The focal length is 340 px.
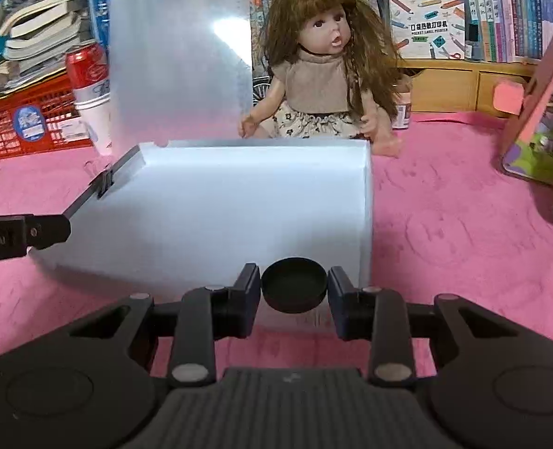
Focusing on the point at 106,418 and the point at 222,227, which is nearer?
the point at 106,418

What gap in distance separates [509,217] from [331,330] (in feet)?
0.71

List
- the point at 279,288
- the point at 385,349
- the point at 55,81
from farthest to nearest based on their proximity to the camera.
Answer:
the point at 55,81 → the point at 279,288 → the point at 385,349

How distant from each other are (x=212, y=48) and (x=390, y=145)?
28.1 centimetres

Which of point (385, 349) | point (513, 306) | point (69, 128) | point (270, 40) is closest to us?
point (385, 349)

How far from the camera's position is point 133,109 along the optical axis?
1.537 ft

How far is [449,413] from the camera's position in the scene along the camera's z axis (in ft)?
0.15

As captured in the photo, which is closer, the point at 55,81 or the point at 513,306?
the point at 513,306

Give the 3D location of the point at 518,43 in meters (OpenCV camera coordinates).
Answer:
(0.397, -0.288, 0.410)

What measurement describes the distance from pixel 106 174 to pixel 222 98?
193 millimetres

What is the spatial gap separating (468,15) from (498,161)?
0.24m

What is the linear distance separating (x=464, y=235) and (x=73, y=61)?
541 millimetres

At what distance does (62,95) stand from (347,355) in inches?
24.05

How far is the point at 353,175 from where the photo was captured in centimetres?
36.8

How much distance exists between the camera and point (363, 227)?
0.977 ft

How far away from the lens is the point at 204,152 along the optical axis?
41.8 centimetres

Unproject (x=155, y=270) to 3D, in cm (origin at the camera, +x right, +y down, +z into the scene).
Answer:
(-10.5, 4.2, 28.9)

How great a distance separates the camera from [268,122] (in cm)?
45.5

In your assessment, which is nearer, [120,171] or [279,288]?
[279,288]

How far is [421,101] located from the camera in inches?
18.54

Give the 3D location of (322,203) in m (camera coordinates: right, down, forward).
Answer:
(0.044, -0.020, 0.335)

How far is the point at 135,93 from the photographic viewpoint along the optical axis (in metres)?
0.46

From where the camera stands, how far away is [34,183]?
18.34 inches
